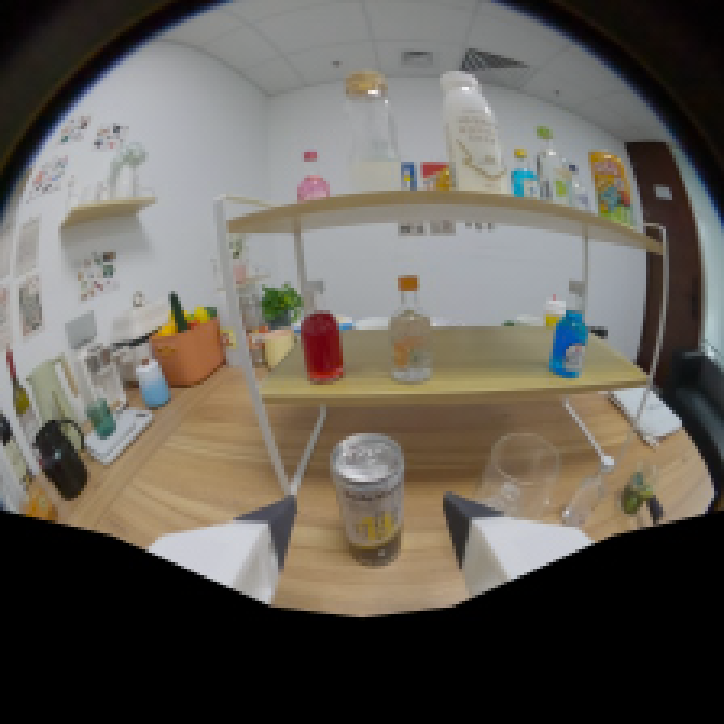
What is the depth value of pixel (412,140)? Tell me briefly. Approximately 60 inches.
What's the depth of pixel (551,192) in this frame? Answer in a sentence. I'd estimate 7 inches.
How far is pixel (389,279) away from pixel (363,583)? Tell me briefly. 77 inches or so.
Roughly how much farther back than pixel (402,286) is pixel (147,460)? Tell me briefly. Something like 6 inches.
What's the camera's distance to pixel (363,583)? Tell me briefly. Looks like 9 inches.
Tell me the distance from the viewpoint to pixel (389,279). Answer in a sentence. It's about 78 inches away.
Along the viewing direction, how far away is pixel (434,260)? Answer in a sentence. I'd estimate 74 inches.
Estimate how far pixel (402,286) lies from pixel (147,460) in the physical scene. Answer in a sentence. It's about 21 inches.
